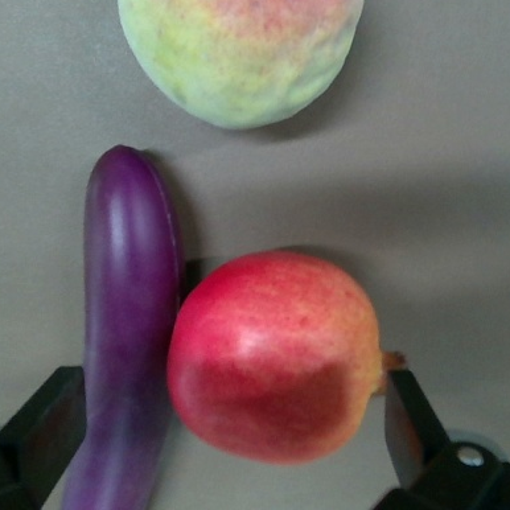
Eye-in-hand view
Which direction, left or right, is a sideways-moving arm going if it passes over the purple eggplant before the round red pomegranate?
right
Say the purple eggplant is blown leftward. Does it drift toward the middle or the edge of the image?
the edge
